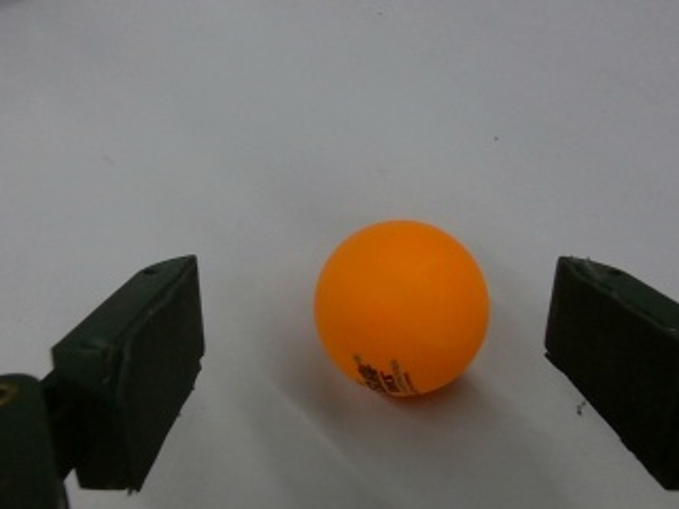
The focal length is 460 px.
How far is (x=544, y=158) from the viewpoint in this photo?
6.35 inches

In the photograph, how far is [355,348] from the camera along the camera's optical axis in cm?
9.5

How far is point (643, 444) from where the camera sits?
71 millimetres

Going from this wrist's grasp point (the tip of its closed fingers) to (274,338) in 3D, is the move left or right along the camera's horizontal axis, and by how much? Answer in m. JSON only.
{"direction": "left", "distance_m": 0.026}

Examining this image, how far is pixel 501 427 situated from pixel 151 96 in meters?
0.16

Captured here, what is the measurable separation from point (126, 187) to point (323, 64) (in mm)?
88

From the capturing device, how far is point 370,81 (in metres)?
0.18

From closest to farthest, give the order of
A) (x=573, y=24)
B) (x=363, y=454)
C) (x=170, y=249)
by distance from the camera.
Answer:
(x=363, y=454)
(x=170, y=249)
(x=573, y=24)

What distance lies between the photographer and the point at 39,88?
6.55 inches

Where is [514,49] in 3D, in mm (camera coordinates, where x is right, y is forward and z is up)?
(72, 189, 84)

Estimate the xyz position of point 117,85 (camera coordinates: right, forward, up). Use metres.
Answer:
(-0.082, 0.169, 0.062)

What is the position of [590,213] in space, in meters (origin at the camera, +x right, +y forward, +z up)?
(0.082, 0.151, 0.014)

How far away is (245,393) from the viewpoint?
0.388ft

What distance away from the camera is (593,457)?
11.4cm

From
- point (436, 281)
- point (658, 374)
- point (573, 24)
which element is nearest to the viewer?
point (658, 374)

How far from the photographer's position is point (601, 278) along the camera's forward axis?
81 mm

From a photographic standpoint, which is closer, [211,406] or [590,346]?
[590,346]

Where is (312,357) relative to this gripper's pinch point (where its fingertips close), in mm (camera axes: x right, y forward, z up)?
(-15, 11, -21)

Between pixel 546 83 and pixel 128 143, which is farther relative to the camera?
pixel 546 83

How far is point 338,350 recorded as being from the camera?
99mm

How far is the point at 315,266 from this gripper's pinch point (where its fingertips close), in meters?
0.03

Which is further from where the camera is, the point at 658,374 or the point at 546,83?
the point at 546,83

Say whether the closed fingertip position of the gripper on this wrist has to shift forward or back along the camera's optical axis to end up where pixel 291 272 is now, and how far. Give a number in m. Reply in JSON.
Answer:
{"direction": "forward", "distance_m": 0.023}

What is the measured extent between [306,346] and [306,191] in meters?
0.05

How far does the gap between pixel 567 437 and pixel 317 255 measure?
0.270 feet

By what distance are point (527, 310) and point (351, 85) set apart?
103mm

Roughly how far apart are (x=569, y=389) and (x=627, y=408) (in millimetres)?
52
